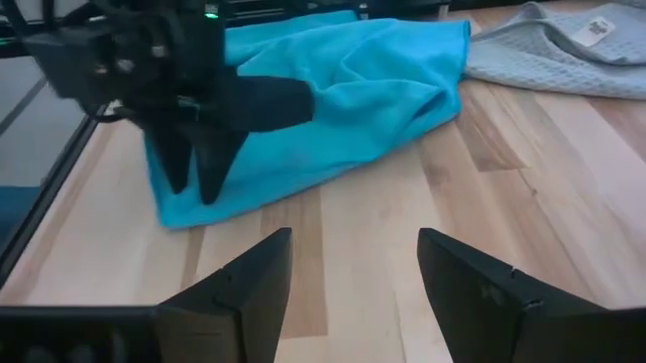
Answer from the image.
Kindly provide the distance between pixel (x=101, y=222) and pixel (x=547, y=113). Answer in cm.
40.9
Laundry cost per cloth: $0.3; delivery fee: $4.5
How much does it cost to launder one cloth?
Laundering one cloth costs $0.3.
Depth estimate for the grey towel at (x=565, y=50), please. Answer in cm.
35.4
What's the as-the-crow-flies distance from the grey towel at (x=565, y=50) to the blue towel at (x=333, y=91) in cm?
27.4
Quick one: pixel (x=624, y=48) nearer the lens than the blue towel at (x=333, y=91)?
nope
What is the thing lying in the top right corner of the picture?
A grey cloth
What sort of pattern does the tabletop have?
It has wood grain in strips of lighter and darker brown.
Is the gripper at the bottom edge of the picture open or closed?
It is open, with a clear gap between its two fingers.
